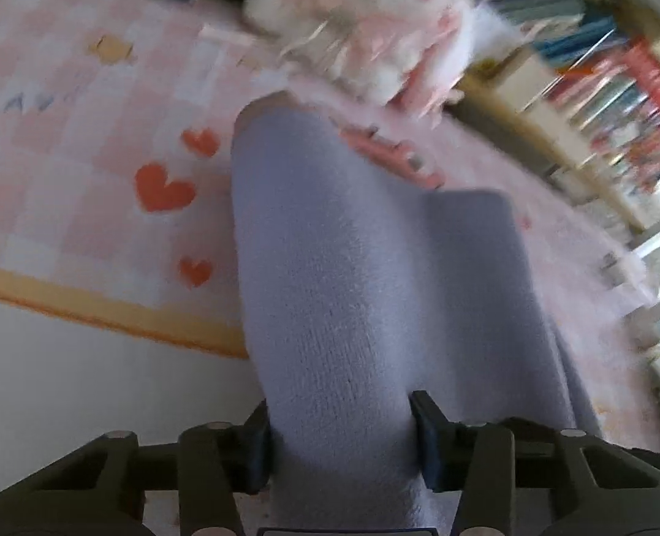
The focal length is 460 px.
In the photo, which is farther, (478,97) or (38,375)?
(478,97)

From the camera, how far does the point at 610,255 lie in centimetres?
52.4

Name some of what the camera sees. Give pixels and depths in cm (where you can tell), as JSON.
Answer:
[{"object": "white-and-pink plush toy", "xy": [367, 19], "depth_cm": 33.1}, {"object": "garment", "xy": [348, 288]}, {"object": "pink checked bedspread", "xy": [11, 166], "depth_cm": 18.4}, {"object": "yellow-bordered white panel", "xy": [60, 374], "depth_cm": 15.3}]

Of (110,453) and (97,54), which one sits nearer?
(110,453)

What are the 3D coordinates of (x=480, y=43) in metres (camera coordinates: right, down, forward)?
(0.172, -0.267, 0.471)

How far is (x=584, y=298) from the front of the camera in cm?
44.1

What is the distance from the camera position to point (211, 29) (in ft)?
1.08

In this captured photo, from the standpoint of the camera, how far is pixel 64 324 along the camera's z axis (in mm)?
165

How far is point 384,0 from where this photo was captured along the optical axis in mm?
317

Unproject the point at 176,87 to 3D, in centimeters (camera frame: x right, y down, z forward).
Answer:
(-10.1, -12.0, 27.4)

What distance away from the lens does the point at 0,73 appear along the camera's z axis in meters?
0.20

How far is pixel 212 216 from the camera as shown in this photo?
235mm

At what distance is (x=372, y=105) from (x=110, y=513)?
39.0 cm

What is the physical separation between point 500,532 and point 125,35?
1.140ft

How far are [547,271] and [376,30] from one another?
0.909 feet

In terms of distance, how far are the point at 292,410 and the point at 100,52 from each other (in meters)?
0.27

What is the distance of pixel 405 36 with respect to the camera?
342 millimetres

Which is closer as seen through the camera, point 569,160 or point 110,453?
point 110,453
